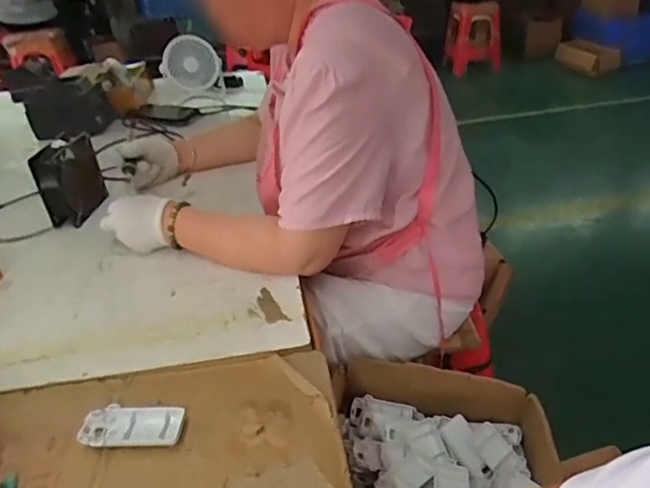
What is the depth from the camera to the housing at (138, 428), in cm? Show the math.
Edge pixels: (81, 425), (184, 425)
Physical size across the line of sight ≈ 10.3 cm
Size in the image = 184 − 81 = 103 px
Focal length ≈ 540 px
Depth = focal length × physical size / size in the image = 540 × 10.3 / 103 = 54.0 cm
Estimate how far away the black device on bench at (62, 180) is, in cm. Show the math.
Edge pixels: (53, 141), (81, 225)
Physical size across the line of sight ≈ 14.4 cm
Size in the image = √((81 − 53)² + (225 − 141)²) = 89 px
Depth = focal length × physical size / size in the image = 540 × 14.4 / 89 = 87.4 cm
